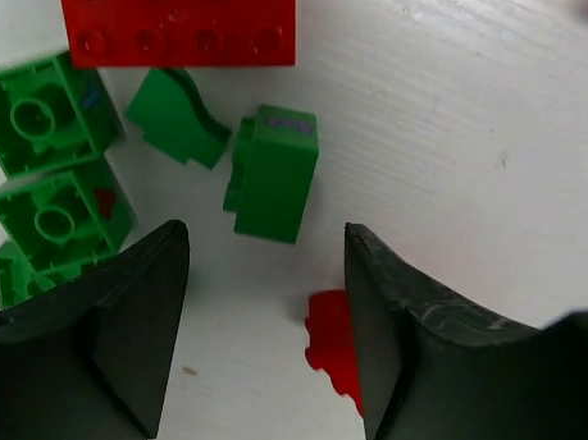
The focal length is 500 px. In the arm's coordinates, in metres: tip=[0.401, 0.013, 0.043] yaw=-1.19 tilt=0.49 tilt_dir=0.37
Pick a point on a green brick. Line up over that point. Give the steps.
Green brick: at (273, 174)
Where the gripper would land: (264, 229)
Error right in the picture ≈ 0.003 m
Error up in the picture ≈ 0.018 m
Picture right, in the arm's axes = (cos(yaw), sin(yaw)) = (cos(-1.19), sin(-1.19)) = (0.372, -0.928)
Picture up, in the arm's axes = (-sin(yaw), cos(yaw)) = (0.928, 0.372)
Move = error right * picture right + error up * picture up = 0.003 * (0.372, -0.928) + 0.018 * (0.928, 0.372) = (0.018, 0.004) m
Goal = tip + move = (0.401, 0.013) + (0.018, 0.004) = (0.419, 0.017) m
Length of the move = sqrt(0.018^2 + 0.004^2) = 0.018 m
Lined up already (within 0.02 m)? 0.018 < 0.02, so yes
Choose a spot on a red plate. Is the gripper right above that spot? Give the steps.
Red plate: at (178, 5)
Where the gripper would land: (264, 229)
Error right in the picture ≈ -0.022 m
Error up in the picture ≈ 0.064 m
Picture right, in the arm's axes = (cos(yaw), sin(yaw)) = (cos(-1.19), sin(-1.19)) = (0.372, -0.928)
Picture up, in the arm's axes = (-sin(yaw), cos(yaw)) = (0.928, 0.372)
Move = error right * picture right + error up * picture up = -0.022 * (0.372, -0.928) + 0.064 * (0.928, 0.372) = (0.051, 0.044) m
Goal = tip + move = (0.401, 0.013) + (0.051, 0.044) = (0.452, 0.057) m
Length of the move = sqrt(0.051^2 + 0.044^2) = 0.067 m
Lined up (within 0.02 m)? 0.067 >= 0.02, so no
